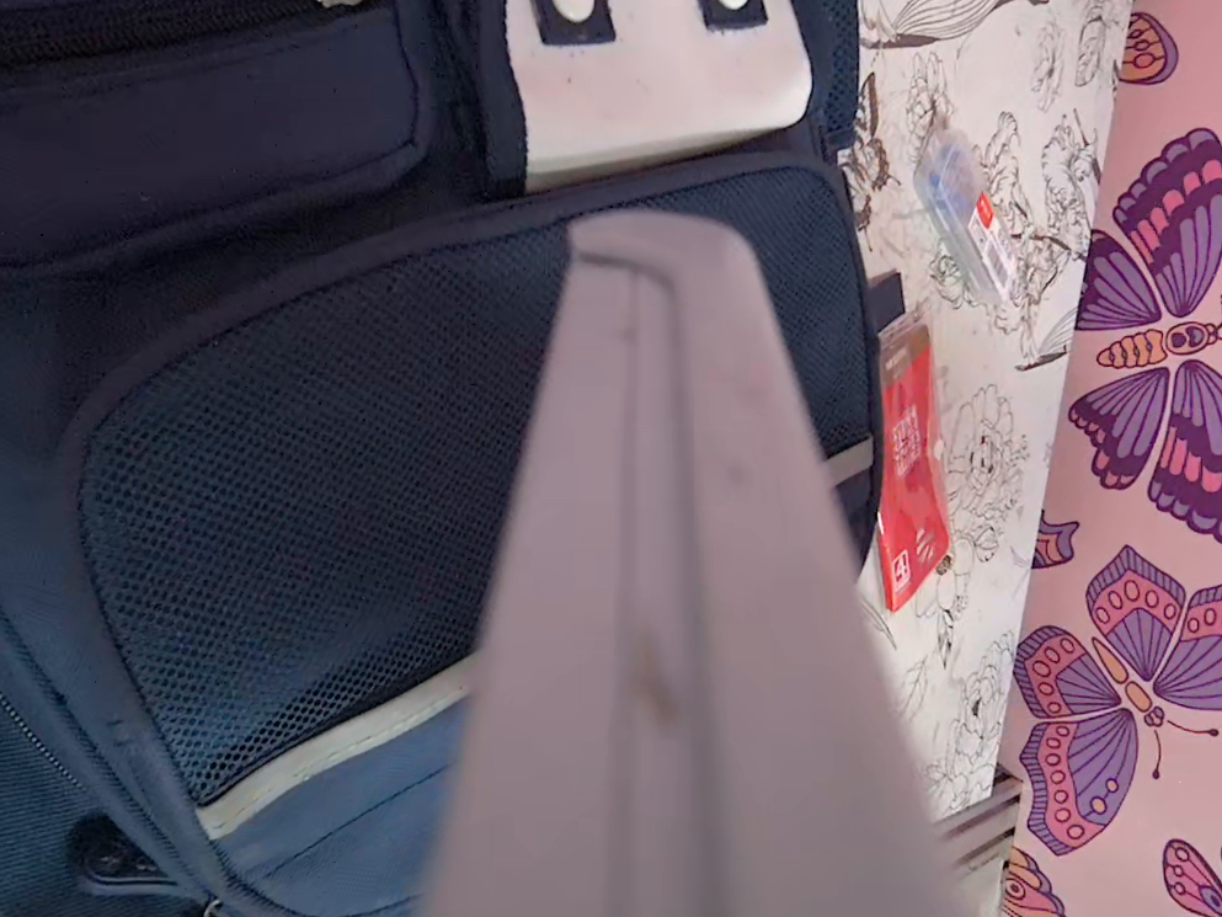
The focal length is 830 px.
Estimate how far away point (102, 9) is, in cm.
16.4
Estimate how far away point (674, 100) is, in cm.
23.9
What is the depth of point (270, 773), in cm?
18.8
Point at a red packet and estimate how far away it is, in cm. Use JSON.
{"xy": [908, 377], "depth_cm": 51.7}
